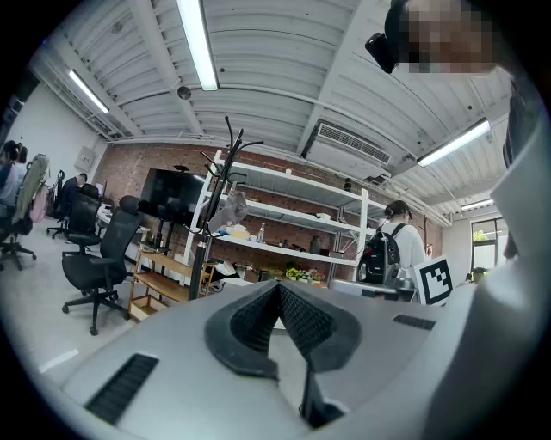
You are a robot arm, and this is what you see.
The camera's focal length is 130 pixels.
Input: Give me the range from the camera to the stand seen at (205, 236). Use centimetres.
Output: Approximately 62 cm.
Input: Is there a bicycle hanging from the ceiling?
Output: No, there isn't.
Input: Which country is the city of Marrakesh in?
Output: Morocco
Input: What's the camera depth reading for the surface at (244, 134)? Use centimetres.
Output: Approximately 219 cm.
Input: If I'm looking through this camera, how far away is the surface at (287, 101)? Use centimetres.
Output: Approximately 142 cm.
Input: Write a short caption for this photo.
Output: A fisheye view from a gripper shows an office with a brick wall, shelves, desk chairs and several people.
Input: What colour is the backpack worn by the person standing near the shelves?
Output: The backpack is black.
